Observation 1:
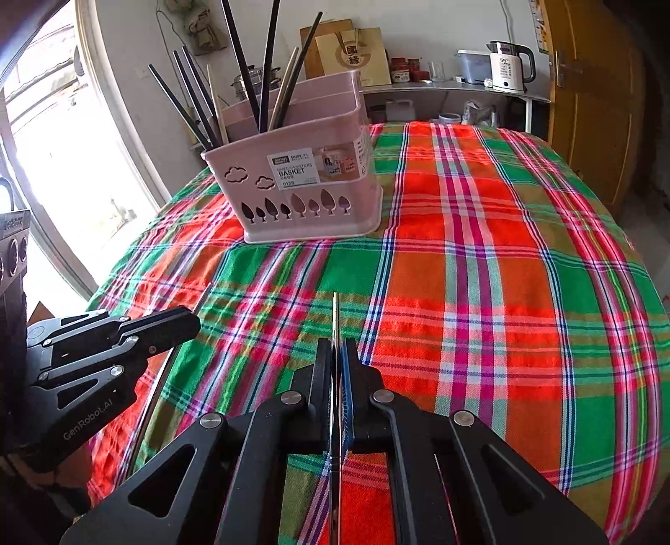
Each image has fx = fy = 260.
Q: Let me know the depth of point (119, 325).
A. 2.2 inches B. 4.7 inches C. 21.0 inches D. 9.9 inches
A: B. 4.7 inches
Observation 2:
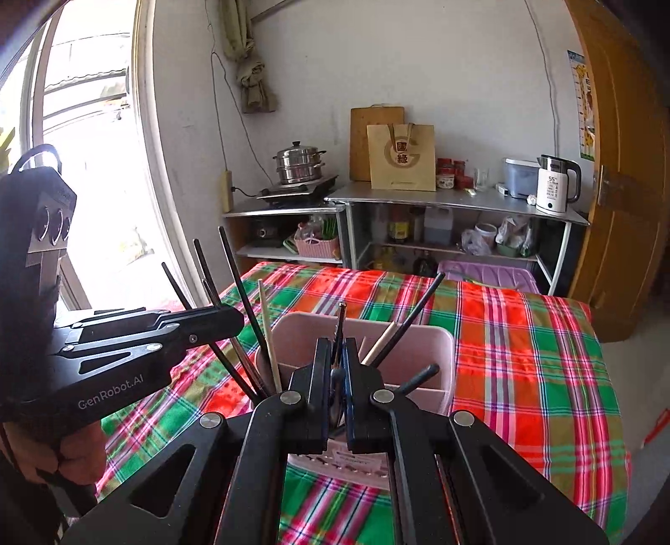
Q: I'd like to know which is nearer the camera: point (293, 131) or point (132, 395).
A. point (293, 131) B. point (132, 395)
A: B. point (132, 395)
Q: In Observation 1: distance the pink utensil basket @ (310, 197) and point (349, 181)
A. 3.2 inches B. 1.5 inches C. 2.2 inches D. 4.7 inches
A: B. 1.5 inches
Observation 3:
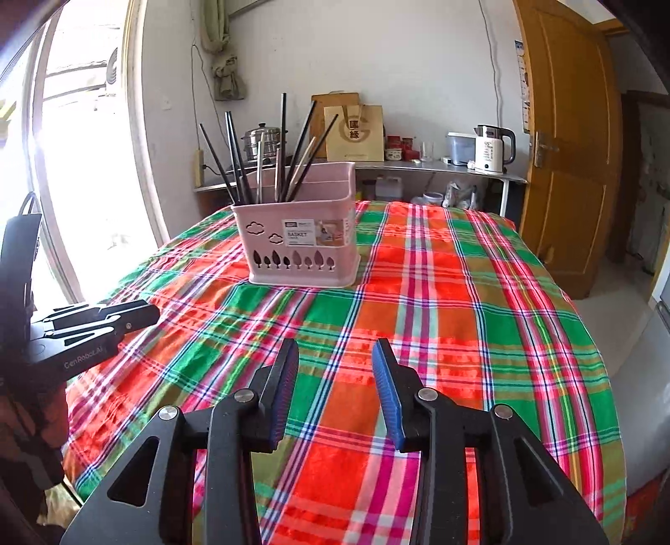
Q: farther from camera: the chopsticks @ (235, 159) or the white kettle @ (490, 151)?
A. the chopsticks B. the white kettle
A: B. the white kettle
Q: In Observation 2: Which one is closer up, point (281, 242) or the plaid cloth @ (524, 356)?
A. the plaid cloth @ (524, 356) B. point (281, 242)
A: A. the plaid cloth @ (524, 356)
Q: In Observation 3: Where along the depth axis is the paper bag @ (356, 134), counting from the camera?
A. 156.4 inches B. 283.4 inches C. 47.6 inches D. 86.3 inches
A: C. 47.6 inches
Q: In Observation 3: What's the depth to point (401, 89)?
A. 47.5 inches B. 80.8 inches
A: A. 47.5 inches
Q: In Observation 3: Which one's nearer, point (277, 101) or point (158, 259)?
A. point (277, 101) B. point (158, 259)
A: B. point (158, 259)
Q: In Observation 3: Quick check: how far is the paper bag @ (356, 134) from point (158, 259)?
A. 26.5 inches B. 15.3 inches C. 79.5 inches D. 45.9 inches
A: D. 45.9 inches
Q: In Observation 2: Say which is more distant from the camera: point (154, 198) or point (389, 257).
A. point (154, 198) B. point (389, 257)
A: B. point (389, 257)
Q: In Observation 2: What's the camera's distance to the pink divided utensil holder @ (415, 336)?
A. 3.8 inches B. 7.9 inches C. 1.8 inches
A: B. 7.9 inches
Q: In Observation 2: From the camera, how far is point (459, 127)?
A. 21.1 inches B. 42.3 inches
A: B. 42.3 inches
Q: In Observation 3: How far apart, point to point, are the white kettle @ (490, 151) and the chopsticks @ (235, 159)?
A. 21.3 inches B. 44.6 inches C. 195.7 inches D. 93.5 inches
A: B. 44.6 inches
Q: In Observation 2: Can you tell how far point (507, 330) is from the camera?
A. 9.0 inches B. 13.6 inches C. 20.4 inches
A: B. 13.6 inches
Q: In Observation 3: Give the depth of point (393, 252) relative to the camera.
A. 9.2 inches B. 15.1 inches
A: B. 15.1 inches
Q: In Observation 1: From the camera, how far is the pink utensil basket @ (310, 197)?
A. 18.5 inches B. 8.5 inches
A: B. 8.5 inches
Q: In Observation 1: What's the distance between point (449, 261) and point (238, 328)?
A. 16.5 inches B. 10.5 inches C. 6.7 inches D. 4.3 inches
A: C. 6.7 inches
